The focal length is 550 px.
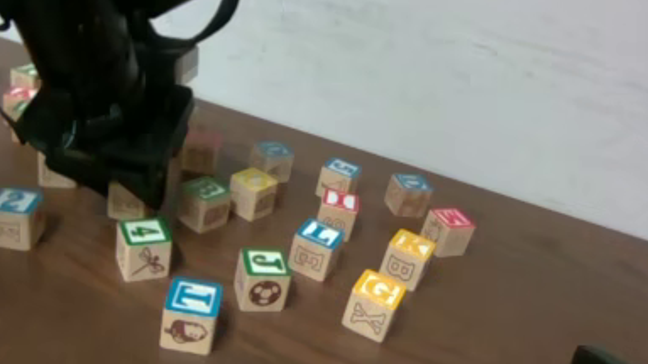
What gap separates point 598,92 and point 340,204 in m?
0.295

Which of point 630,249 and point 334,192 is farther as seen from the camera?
point 630,249

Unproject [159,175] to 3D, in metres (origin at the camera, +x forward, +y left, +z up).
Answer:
(0.385, 0.118, 0.005)

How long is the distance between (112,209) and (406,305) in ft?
0.767

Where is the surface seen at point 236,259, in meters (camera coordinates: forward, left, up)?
(0.405, 0.066, -0.058)

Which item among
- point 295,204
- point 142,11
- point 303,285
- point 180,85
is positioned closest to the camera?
point 142,11

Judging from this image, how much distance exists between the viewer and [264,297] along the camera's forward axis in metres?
0.357

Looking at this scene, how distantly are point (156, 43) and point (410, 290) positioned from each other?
25.9cm

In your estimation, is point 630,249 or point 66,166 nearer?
point 66,166

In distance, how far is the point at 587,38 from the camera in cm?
54.7

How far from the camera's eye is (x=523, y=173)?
61.6cm

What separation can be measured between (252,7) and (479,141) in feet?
0.946

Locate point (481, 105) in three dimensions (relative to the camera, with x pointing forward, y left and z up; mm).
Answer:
(596, -164, 79)

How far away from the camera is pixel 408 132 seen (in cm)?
62.7

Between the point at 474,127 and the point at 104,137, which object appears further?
the point at 474,127

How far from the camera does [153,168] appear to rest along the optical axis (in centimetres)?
33.5

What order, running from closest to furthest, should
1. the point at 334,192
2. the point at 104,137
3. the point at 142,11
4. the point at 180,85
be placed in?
1. the point at 142,11
2. the point at 104,137
3. the point at 180,85
4. the point at 334,192

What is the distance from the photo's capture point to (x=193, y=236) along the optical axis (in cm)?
41.8

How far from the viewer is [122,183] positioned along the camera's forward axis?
13.78 inches

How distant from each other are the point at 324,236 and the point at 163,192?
12.6 centimetres

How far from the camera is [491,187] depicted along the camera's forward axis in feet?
2.066

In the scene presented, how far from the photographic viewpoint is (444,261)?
1.560 feet

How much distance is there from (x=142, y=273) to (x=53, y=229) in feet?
0.277
